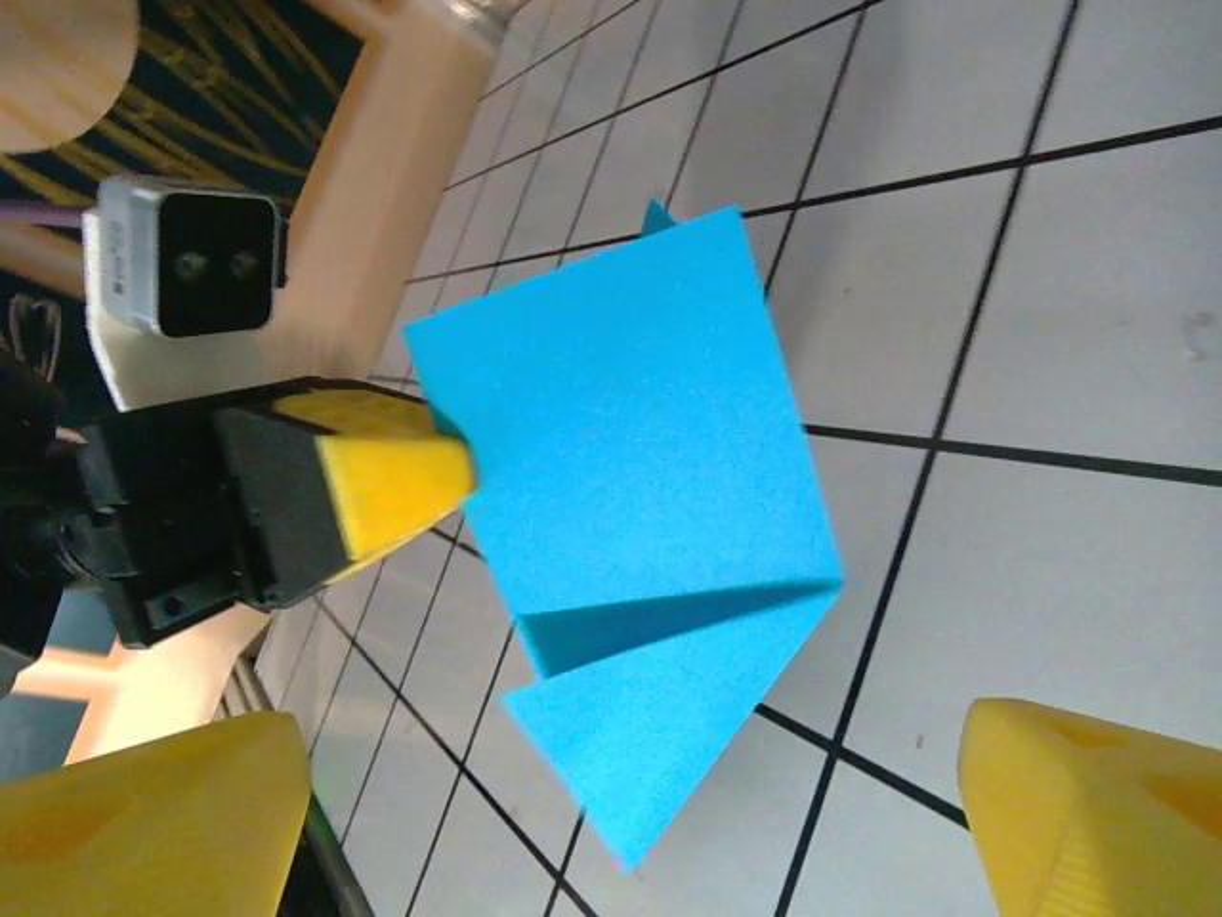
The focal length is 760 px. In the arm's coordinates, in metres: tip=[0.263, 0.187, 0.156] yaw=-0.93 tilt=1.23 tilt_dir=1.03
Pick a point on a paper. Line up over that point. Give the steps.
Paper: at (646, 514)
Going straight down, the gripper lands at: (1091, 846)
Offset right in the picture ≈ -0.046 m
Offset up in the picture ≈ 0.073 m
Picture right, in the arm's axes = (cos(yaw), sin(yaw)) = (cos(-0.93), sin(-0.93)) = (0.598, -0.802)
Picture up, in the arm's axes = (-sin(yaw), cos(yaw)) = (0.802, 0.598)
Move = offset right * picture right + offset up * picture up = -0.046 * (0.598, -0.802) + 0.073 * (0.802, 0.598) = (0.031, 0.081) m
Target = tip + move = (0.263, 0.187) + (0.031, 0.081) = (0.294, 0.268) m
Length of the move = sqrt(0.031^2 + 0.081^2) = 0.087 m
Lined up already (within 0.02 m)? 0.087 >= 0.02, so no
